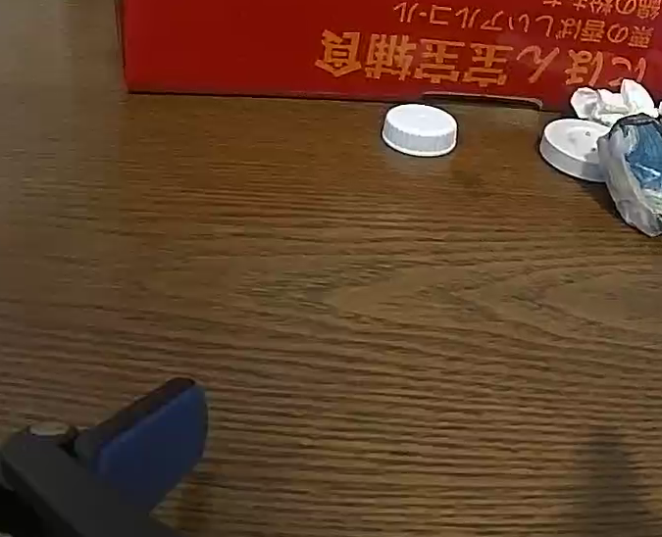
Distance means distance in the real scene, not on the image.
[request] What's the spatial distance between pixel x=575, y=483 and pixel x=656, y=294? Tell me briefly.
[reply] The straight-line distance between pixel x=575, y=483 and pixel x=656, y=294 is 90 millimetres.
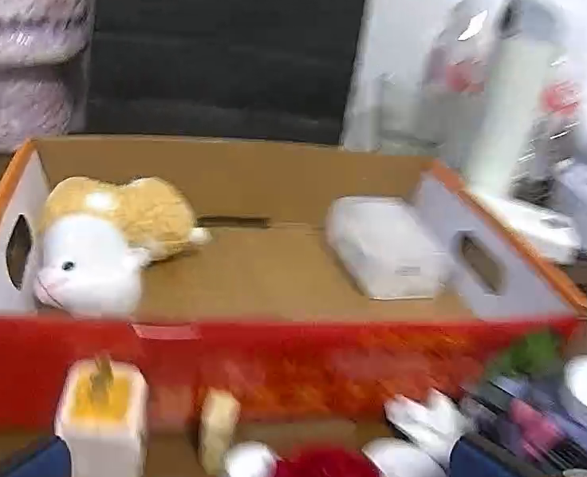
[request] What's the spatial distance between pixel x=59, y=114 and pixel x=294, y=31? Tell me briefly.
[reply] The straight-line distance between pixel x=59, y=114 and pixel x=294, y=31 is 252 millimetres.
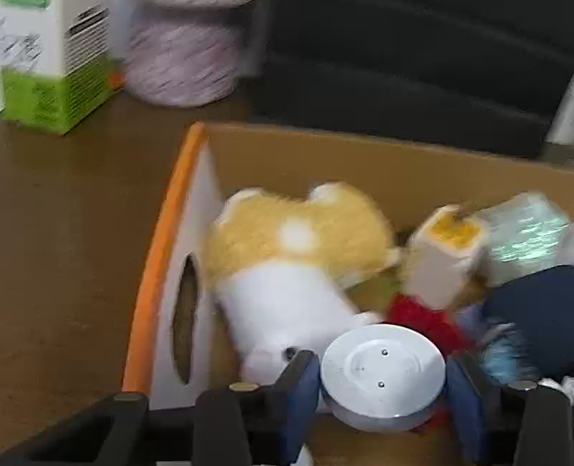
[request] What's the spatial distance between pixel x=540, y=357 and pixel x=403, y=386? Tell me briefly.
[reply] The straight-line distance between pixel x=540, y=357 and pixel x=403, y=386 is 133 millimetres.
